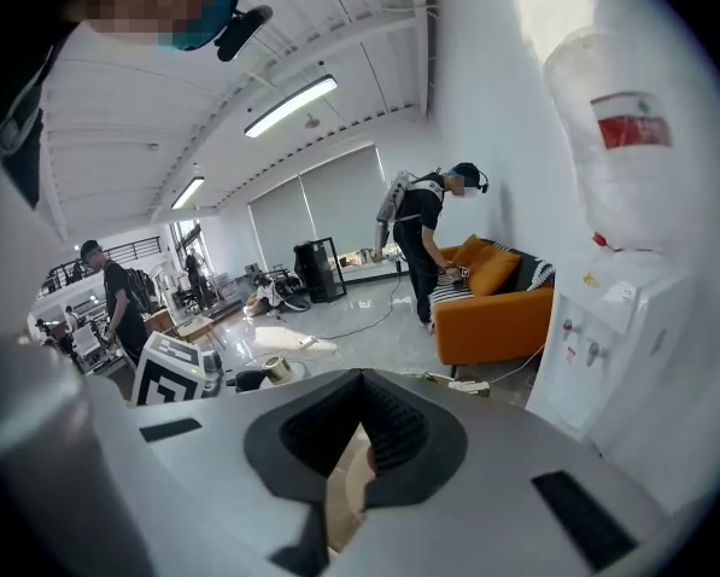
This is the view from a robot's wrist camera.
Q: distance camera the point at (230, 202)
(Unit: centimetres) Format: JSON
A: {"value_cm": 381.2}
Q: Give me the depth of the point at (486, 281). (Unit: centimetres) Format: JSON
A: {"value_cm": 107.2}
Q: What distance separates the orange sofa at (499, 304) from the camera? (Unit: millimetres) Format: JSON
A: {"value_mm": 762}
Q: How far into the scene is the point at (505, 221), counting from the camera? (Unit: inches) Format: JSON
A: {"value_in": 43.9}
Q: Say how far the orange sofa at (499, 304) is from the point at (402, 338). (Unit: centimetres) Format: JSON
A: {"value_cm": 98.5}
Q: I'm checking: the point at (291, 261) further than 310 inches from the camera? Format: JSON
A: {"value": false}
